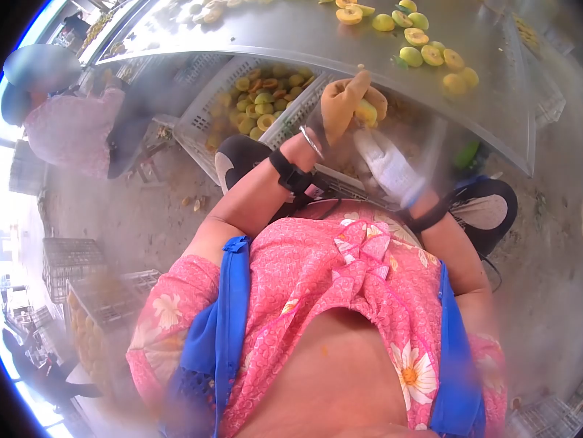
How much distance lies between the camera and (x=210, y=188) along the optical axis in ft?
3.034

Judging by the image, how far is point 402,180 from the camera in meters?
0.291

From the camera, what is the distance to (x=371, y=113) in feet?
0.965

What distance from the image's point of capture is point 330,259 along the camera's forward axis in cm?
21.5

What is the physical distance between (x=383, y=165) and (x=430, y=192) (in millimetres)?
679

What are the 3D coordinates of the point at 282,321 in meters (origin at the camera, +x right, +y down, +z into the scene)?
(-0.007, 0.070, 0.142)

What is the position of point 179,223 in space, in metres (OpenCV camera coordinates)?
(-0.536, 0.020, 0.965)

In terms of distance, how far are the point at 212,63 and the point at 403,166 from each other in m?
1.017

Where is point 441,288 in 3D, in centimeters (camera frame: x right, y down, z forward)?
(16.2, 7.7, 19.4)

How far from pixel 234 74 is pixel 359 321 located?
87.1 centimetres

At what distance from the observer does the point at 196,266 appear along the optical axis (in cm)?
20.5

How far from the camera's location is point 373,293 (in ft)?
0.629

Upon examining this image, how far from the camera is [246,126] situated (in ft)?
2.228

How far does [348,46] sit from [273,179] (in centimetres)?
43.1

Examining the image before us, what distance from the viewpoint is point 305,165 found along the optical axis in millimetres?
333

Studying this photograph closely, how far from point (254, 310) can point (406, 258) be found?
186mm

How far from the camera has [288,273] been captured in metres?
0.203
